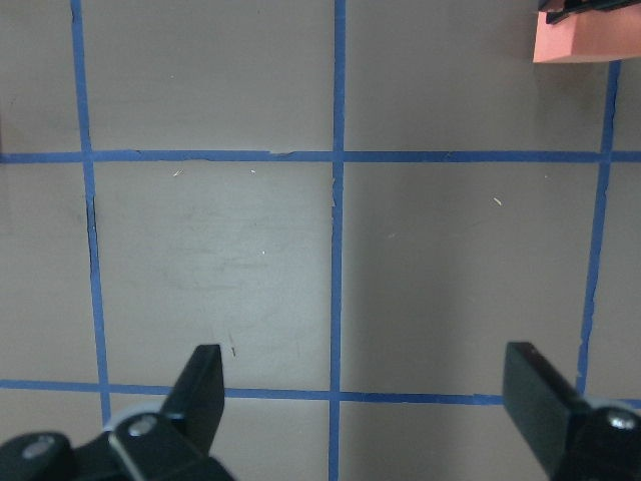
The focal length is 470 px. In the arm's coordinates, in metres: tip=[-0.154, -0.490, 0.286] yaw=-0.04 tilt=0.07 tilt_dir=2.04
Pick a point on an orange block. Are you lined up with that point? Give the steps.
Orange block: at (593, 35)
Where the gripper would land: (358, 235)
Offset right in the image ≈ 0.176 m
Offset up in the image ≈ 0.159 m
Image right, in the arm's axes = (cos(yaw), sin(yaw)) = (cos(-0.04), sin(-0.04)) = (0.999, -0.040)
Image up, in the arm's axes = (-sin(yaw), cos(yaw)) = (0.040, 0.999)
Move = offset right × image right + offset up × image up = 0.176 × (0.999, -0.040) + 0.159 × (0.040, 0.999) = (0.182, 0.152) m
New position = tip + move = (-0.154, -0.490) + (0.182, 0.152) = (0.028, -0.338) m
Length of the move = √(0.182² + 0.152²) = 0.237 m
Lined up (within 0.02 m)? 0.237 ≥ 0.02, so no
